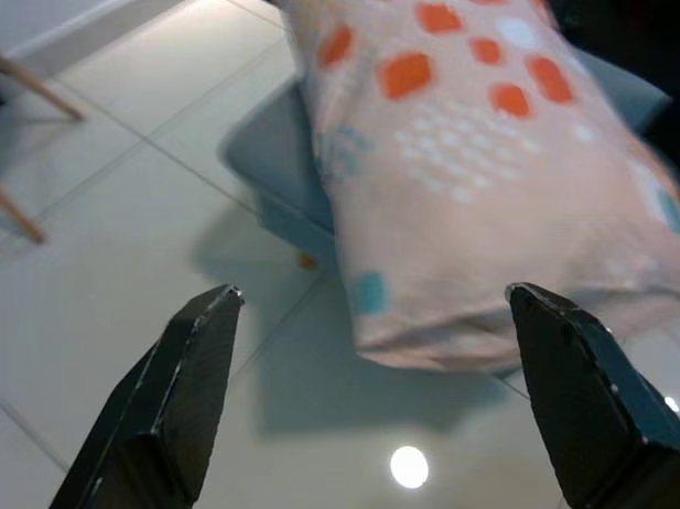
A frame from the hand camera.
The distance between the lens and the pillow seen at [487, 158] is forty-four centimetres.
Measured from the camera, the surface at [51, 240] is one hundred four centimetres away.
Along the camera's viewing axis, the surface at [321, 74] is sixty centimetres out.
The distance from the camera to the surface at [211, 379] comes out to nine centimetres.
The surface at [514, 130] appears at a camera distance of forty-six centimetres.
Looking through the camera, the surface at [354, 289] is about forty-five centimetres away.
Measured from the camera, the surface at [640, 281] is forty-two centimetres away.
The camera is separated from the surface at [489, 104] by forty-seven centimetres.
